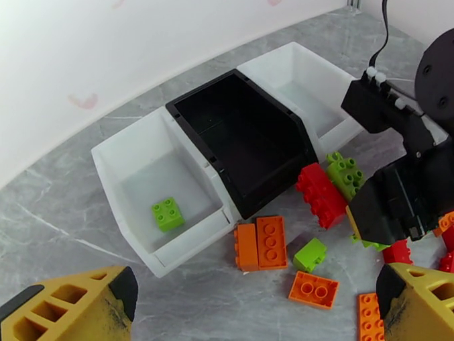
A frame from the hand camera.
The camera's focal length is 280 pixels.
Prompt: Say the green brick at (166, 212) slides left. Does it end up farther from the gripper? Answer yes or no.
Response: yes

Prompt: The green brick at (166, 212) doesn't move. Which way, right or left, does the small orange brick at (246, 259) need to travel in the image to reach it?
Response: left

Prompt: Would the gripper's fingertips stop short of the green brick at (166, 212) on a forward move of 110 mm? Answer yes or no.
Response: yes

